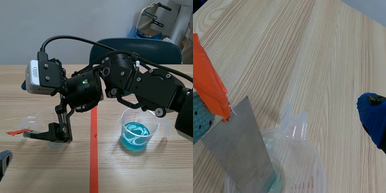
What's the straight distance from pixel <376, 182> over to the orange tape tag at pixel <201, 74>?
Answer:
Approximately 31.4 cm.
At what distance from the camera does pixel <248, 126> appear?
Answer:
Approximately 14.4 cm.
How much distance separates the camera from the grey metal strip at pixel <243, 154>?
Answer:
Approximately 14.8 cm.
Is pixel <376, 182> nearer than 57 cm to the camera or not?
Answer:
Yes.
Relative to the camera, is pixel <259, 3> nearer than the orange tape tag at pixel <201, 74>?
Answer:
No.
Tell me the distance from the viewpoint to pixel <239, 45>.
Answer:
Approximately 32.5 cm.
